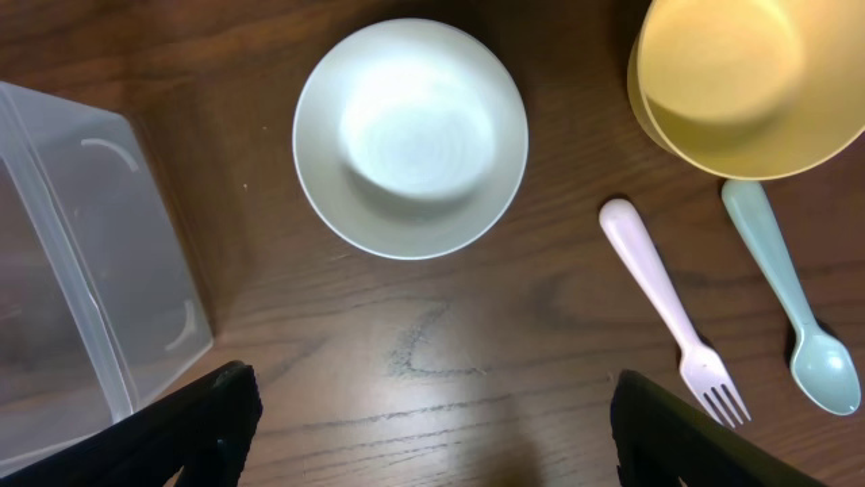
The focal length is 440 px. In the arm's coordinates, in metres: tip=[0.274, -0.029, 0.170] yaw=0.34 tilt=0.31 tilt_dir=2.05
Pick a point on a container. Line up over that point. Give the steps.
Container: at (106, 332)
Where the gripper would land: (443, 262)
Error right in the picture ~ -0.145 m
Error up in the picture ~ -0.017 m
Picture right, in the arm's axes = (cos(yaw), sin(yaw)) = (cos(0.34), sin(0.34)) = (0.943, 0.333)
Picture up, in the arm's axes = (-sin(yaw), cos(yaw)) = (-0.333, 0.943)
Move = error right * picture right + error up * picture up = -0.145 * (0.943, 0.333) + (-0.017) * (-0.333, 0.943) = (-0.131, -0.064) m
Target = tip + move = (0.274, -0.029) + (-0.131, -0.064) = (0.143, -0.093) m
Length of the move = sqrt((-0.131)**2 + (-0.064)**2) = 0.146 m
Already lined up (within 0.02 m)? 0.146 >= 0.02, so no
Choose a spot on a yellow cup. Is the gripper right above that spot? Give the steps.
Yellow cup: at (746, 69)
Where the gripper would land: (443, 262)
Error right in the picture ~ 0.172 m
Error up in the picture ~ 0.115 m
Picture right, in the arm's axes = (cos(yaw), sin(yaw)) = (cos(0.34), sin(0.34)) = (0.943, 0.333)
Picture up, in the arm's axes = (-sin(yaw), cos(yaw)) = (-0.333, 0.943)
Move = error right * picture right + error up * picture up = 0.172 * (0.943, 0.333) + 0.115 * (-0.333, 0.943) = (0.124, 0.166) m
Target = tip + move = (0.274, -0.029) + (0.124, 0.166) = (0.398, 0.137) m
Length of the move = sqrt(0.124**2 + 0.166**2) = 0.207 m
Lined up (within 0.02 m)? 0.207 >= 0.02, so no
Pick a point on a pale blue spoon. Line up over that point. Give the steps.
Pale blue spoon: at (821, 363)
Where the gripper would land: (443, 262)
Error right in the picture ~ 0.235 m
Error up in the picture ~ -0.059 m
Picture right, in the arm's axes = (cos(yaw), sin(yaw)) = (cos(0.34), sin(0.34)) = (0.943, 0.333)
Picture up, in the arm's axes = (-sin(yaw), cos(yaw)) = (-0.333, 0.943)
Move = error right * picture right + error up * picture up = 0.235 * (0.943, 0.333) + (-0.059) * (-0.333, 0.943) = (0.241, 0.023) m
Target = tip + move = (0.274, -0.029) + (0.241, 0.023) = (0.515, -0.006) m
Length of the move = sqrt(0.241**2 + 0.023**2) = 0.242 m
Already lined up (within 0.02 m)? 0.242 >= 0.02, so no
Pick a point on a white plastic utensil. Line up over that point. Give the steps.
White plastic utensil: at (700, 367)
Where the gripper would land: (443, 262)
Error right in the picture ~ 0.164 m
Error up in the picture ~ -0.064 m
Picture right, in the arm's axes = (cos(yaw), sin(yaw)) = (cos(0.34), sin(0.34)) = (0.943, 0.333)
Picture up, in the arm's axes = (-sin(yaw), cos(yaw)) = (-0.333, 0.943)
Move = error right * picture right + error up * picture up = 0.164 * (0.943, 0.333) + (-0.064) * (-0.333, 0.943) = (0.176, -0.006) m
Target = tip + move = (0.274, -0.029) + (0.176, -0.006) = (0.450, -0.035) m
Length of the move = sqrt(0.176**2 + (-0.006)**2) = 0.176 m
Already lined up (within 0.02 m)? 0.176 >= 0.02, so no
